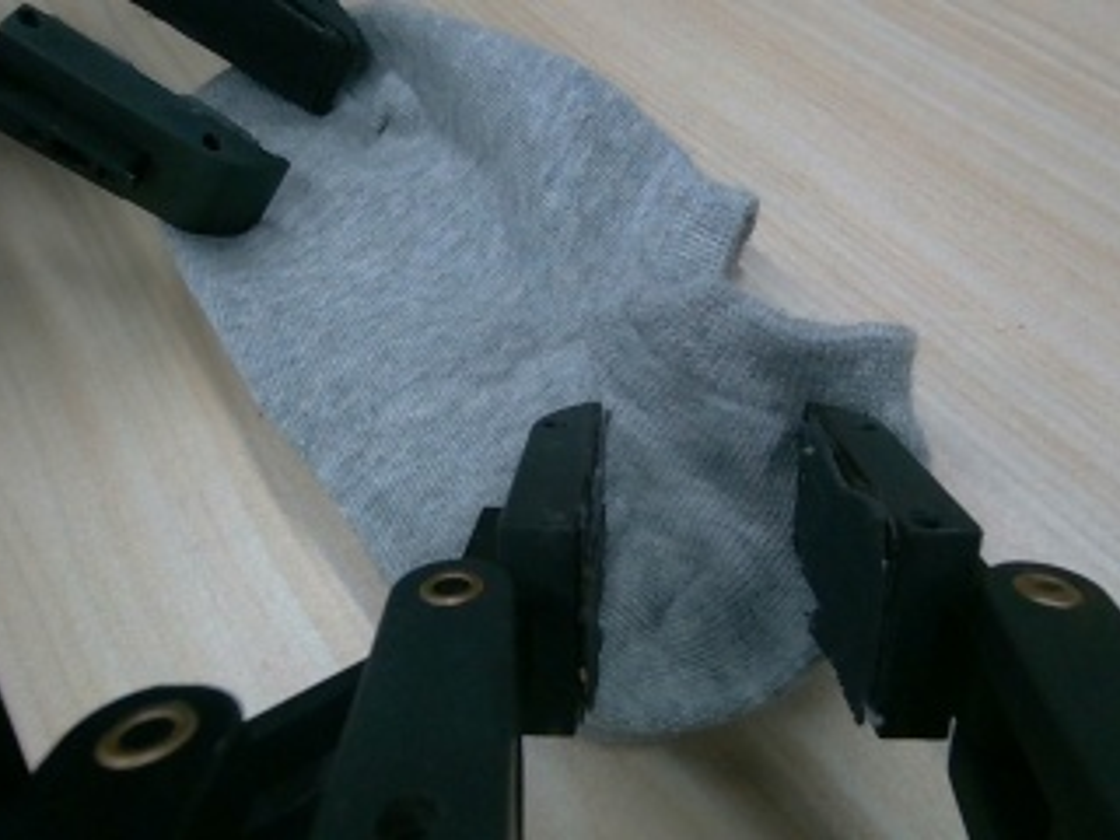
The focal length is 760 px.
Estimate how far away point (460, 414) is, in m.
0.108
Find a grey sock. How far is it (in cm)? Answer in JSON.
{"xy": [474, 281], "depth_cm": 12.5}
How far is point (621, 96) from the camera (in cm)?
11.4
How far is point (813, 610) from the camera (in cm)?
9.0
